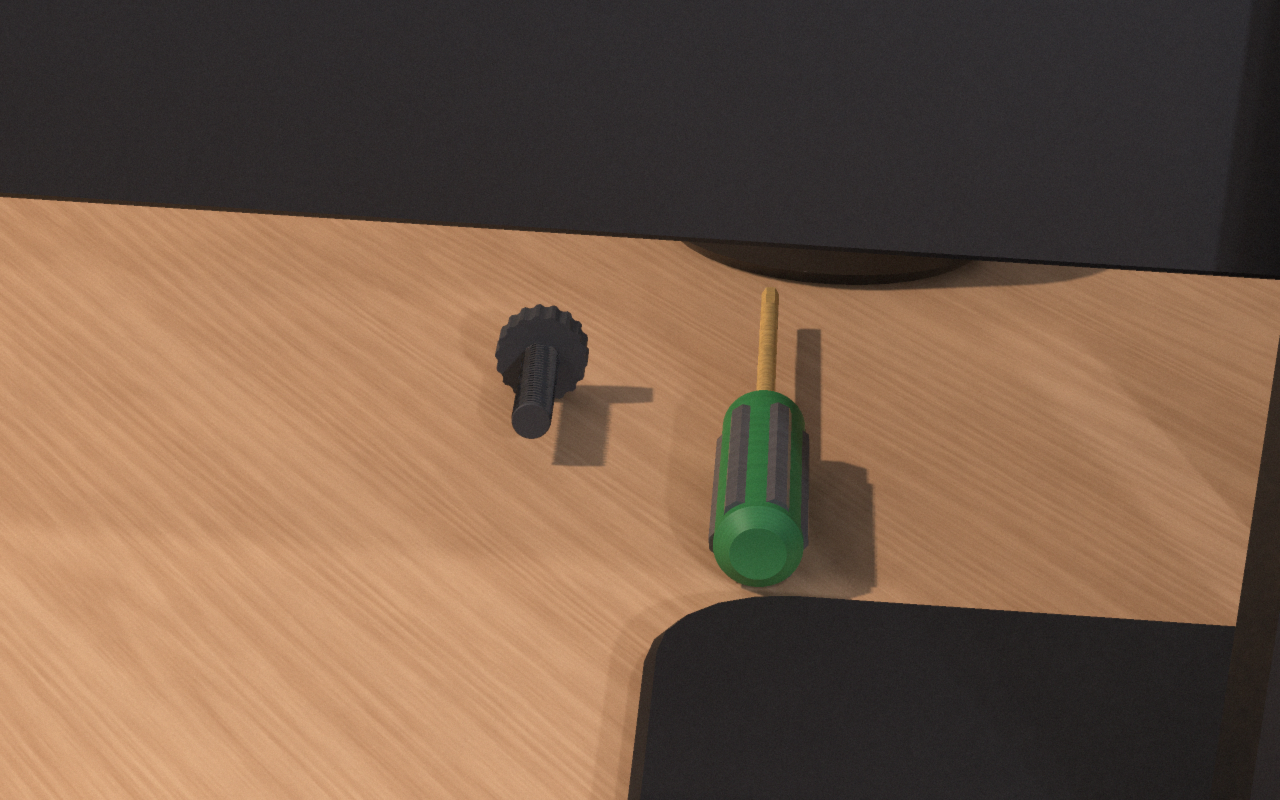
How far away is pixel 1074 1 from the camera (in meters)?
0.346

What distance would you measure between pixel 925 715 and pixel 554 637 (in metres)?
0.073

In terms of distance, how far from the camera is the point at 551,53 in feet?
1.156

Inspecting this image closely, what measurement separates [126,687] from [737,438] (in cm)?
12.9

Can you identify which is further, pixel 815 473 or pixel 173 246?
pixel 173 246

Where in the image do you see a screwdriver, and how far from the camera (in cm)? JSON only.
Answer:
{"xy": [761, 475], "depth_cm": 50.7}

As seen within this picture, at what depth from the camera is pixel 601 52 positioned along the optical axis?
35.2 centimetres

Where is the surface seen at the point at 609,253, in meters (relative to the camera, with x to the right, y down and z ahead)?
(-0.007, -0.035, 0.658)

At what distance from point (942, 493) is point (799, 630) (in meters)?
0.085

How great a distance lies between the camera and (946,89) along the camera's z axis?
35.1cm

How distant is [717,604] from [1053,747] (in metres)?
0.068

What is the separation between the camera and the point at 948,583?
1.666 feet

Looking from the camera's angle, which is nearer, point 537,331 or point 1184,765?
point 1184,765

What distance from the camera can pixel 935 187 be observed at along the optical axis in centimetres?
35.6

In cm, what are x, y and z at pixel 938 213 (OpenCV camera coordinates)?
(3.9, -2.4, 35.8)

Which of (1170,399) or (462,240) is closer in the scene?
(1170,399)

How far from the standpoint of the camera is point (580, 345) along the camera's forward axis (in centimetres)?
57.0

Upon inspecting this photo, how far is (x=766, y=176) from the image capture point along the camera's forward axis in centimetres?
35.7
